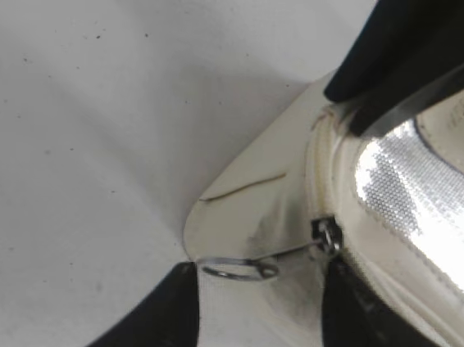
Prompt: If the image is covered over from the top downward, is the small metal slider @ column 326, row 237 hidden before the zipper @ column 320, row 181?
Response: no

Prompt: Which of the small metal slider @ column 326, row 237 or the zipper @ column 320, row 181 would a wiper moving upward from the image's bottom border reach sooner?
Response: the small metal slider

